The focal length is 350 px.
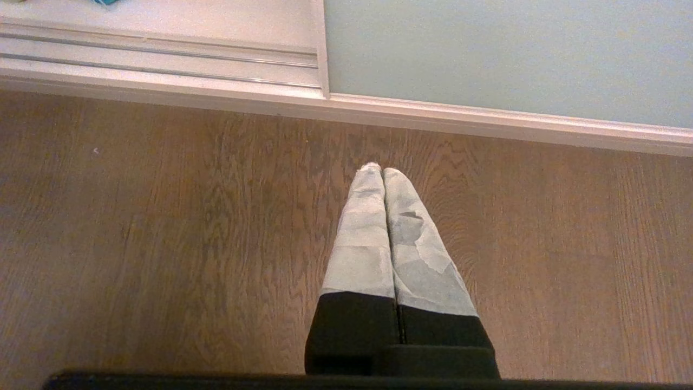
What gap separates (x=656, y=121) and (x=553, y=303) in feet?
1.22

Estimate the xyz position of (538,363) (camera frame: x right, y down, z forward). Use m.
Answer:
(0.345, 0.302, 0.626)

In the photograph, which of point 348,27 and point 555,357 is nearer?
point 348,27

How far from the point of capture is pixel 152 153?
0.67 metres

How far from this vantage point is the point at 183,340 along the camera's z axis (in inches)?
23.72

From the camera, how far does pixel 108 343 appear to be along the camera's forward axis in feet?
1.96

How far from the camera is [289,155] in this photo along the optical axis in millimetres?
680

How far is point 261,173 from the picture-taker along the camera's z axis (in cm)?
67.1

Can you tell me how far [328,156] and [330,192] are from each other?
70 mm

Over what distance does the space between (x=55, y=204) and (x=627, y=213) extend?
3.617ft

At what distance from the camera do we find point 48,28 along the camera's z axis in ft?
2.11

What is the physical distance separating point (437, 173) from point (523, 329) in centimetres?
32.8

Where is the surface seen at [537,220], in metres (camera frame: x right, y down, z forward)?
(0.368, 0.045, 0.674)

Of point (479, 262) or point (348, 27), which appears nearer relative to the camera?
point (348, 27)

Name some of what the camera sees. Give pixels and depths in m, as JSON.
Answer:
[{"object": "door", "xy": [486, 49], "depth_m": 0.469}]

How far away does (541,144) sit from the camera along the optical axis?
0.70 meters

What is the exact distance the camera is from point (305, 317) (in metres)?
0.61
